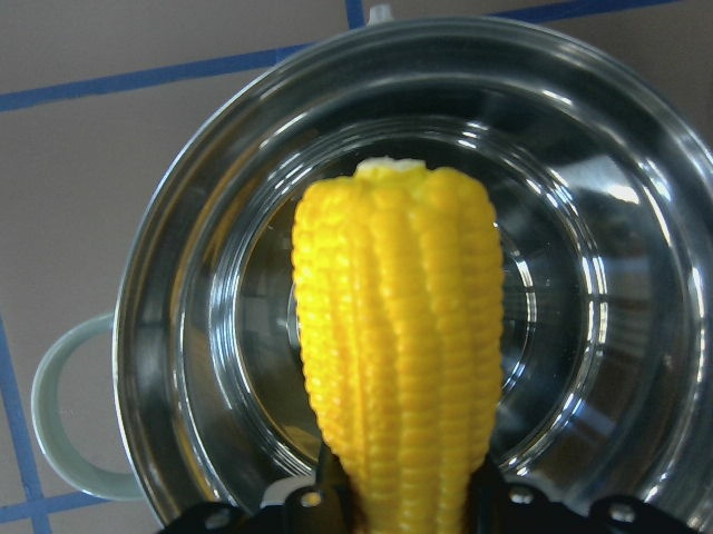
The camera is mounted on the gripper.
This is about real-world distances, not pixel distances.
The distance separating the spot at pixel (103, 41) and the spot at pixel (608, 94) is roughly 26.9cm.
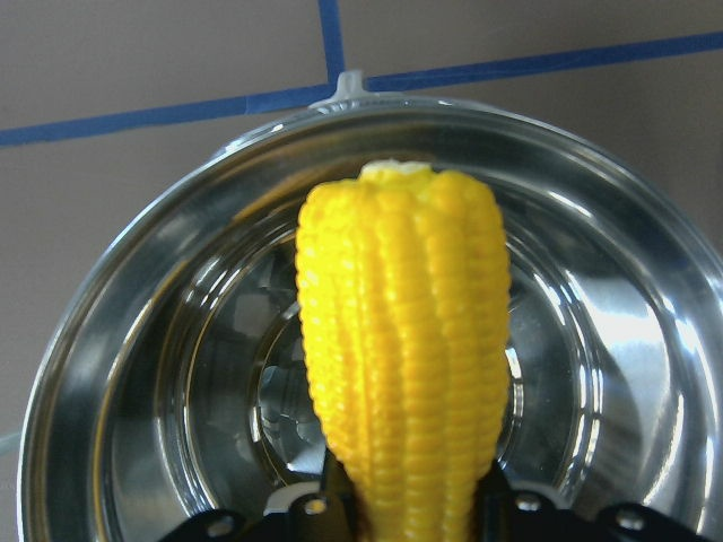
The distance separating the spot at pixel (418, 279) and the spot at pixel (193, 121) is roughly 20.5cm.
